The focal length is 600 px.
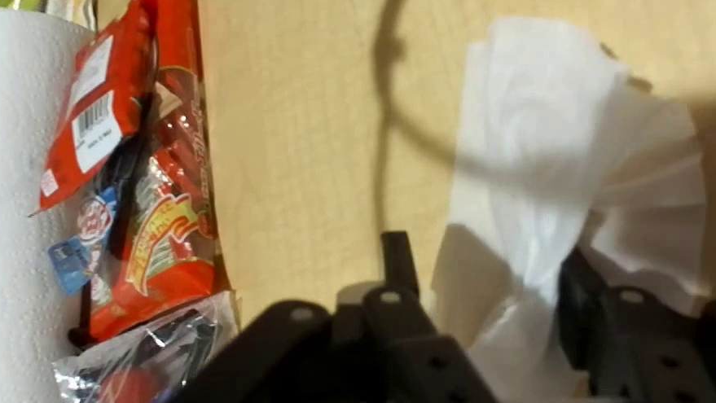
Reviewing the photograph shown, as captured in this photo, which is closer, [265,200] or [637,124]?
[637,124]

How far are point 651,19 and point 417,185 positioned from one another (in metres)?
0.092

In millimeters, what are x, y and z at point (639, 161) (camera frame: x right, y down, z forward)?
(74, -10, 156)

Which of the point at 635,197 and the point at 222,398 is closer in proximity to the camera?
the point at 222,398

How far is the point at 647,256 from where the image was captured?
0.154m

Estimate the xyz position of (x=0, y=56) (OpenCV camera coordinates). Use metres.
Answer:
(-0.238, -0.096, 0.405)

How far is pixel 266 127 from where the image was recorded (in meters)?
0.297

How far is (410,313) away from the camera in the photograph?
0.121m

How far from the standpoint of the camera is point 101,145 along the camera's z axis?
1.040 ft

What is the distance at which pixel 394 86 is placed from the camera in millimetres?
233

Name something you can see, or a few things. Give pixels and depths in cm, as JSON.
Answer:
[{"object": "white cloth", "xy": [546, 117], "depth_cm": 17.3}, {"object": "light wooden table", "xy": [302, 124], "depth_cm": 27.4}]

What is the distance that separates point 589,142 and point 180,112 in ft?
0.759

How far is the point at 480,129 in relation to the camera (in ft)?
0.635

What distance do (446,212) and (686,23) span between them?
9.1cm

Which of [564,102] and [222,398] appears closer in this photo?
[222,398]

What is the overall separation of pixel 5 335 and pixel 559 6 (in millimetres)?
360

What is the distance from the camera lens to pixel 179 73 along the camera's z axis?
0.334 metres

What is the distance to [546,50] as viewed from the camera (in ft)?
0.580
